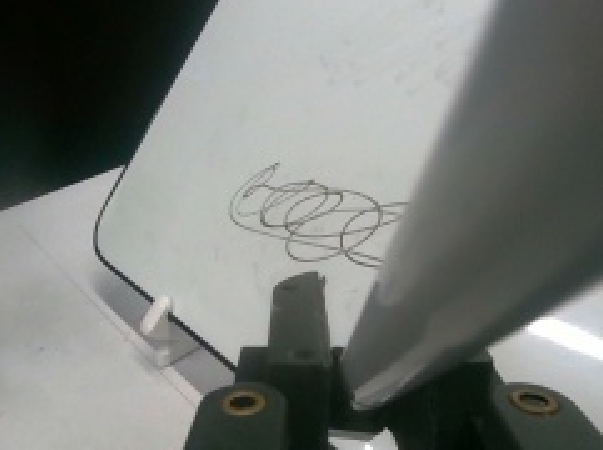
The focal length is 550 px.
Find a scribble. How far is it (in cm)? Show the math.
Pixel: (321, 218)
Edge pixels: (300, 262), (324, 186)
Span in the image = sqrt((324 - 300)^2 + (262 - 186)^2) = 80 px
True span: about 3.7 cm
Distance from the camera = focal length * true span / span in the image = 550 * 3.7 / 80 = 25.4 cm
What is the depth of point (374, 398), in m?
0.09
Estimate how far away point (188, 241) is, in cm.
29.7
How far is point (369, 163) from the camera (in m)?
0.24
